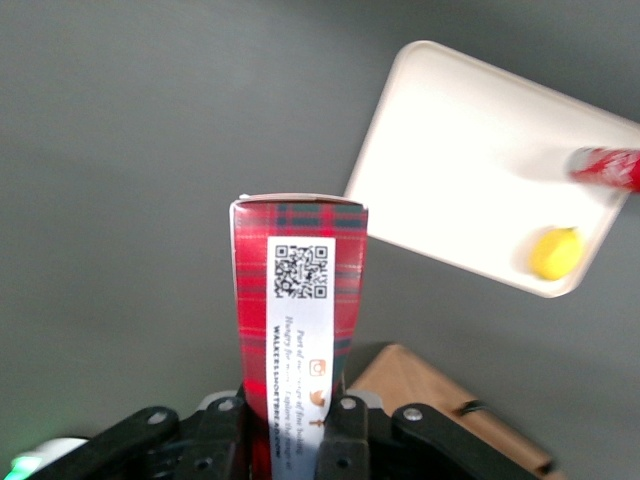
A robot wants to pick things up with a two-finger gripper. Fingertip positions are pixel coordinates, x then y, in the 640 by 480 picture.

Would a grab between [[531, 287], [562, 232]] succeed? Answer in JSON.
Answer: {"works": false, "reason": "finger_hits_object"}

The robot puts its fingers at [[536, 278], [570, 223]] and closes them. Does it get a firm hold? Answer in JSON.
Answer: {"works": true}

